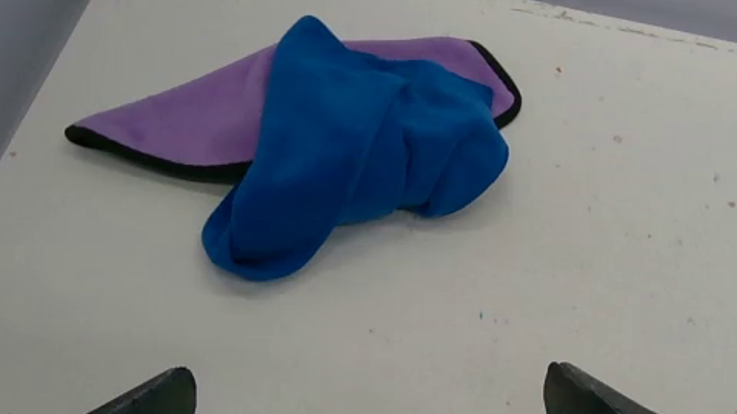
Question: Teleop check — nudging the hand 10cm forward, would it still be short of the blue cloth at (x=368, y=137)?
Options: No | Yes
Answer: Yes

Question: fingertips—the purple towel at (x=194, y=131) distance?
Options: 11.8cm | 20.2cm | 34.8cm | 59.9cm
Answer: 34.8cm

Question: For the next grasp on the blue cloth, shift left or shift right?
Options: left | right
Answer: left

